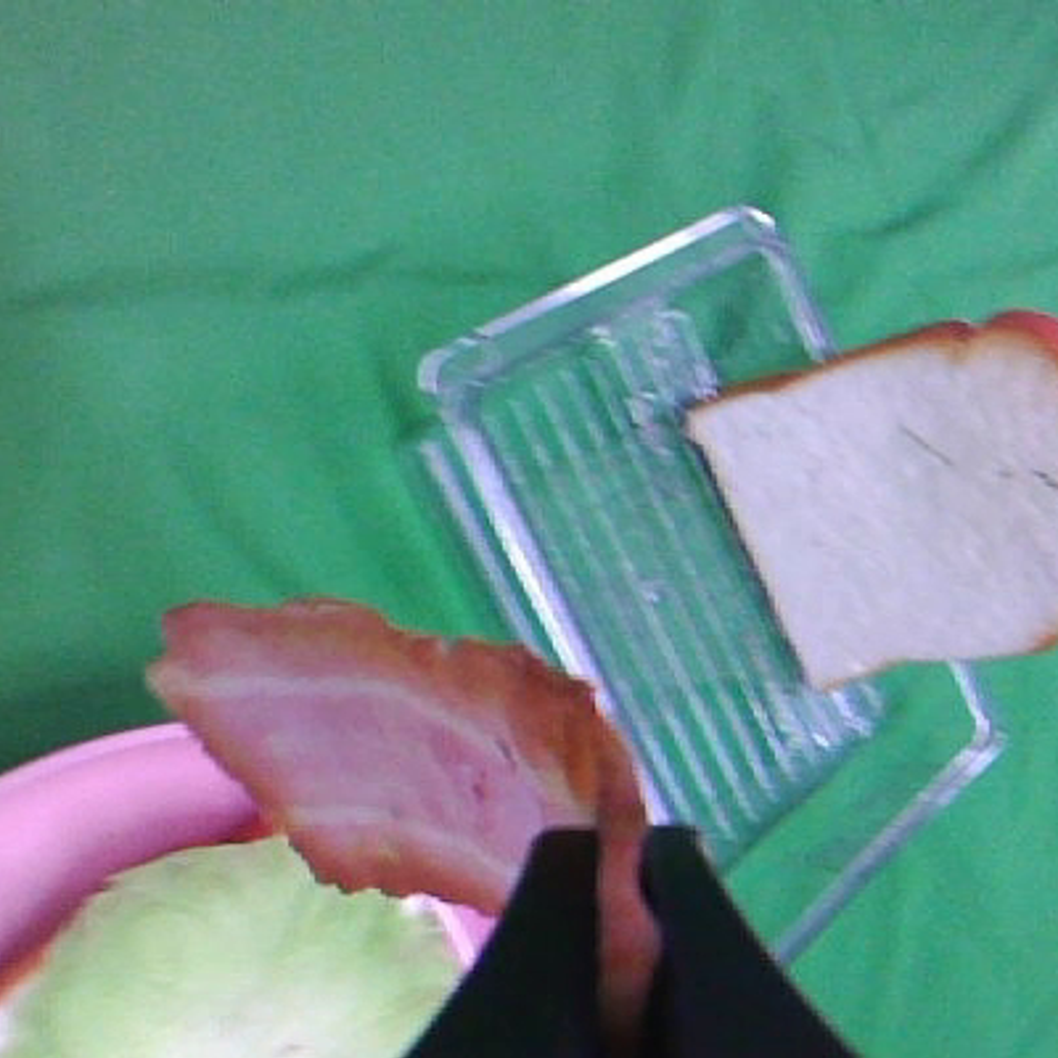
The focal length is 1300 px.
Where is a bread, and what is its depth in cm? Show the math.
Pixel: (942, 495)
Edge pixels: (888, 339), (988, 657)
Span in the image = √((988 − 888)² + (657 − 339)²) = 333 px
Actual span ≈ 10.0 cm
Depth = focal length × actual span / span in the image = 1300 × 10.0 / 333 = 39.0 cm
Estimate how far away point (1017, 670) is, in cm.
51.6
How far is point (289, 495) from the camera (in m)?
0.350
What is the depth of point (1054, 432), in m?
0.350
